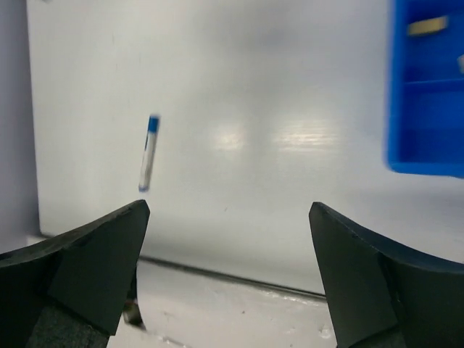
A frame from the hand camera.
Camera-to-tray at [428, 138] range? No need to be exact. ~33 cm
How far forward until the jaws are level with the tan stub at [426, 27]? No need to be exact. ~24 cm
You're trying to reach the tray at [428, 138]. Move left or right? Right
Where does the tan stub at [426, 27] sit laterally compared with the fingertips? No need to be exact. 21 cm to the right
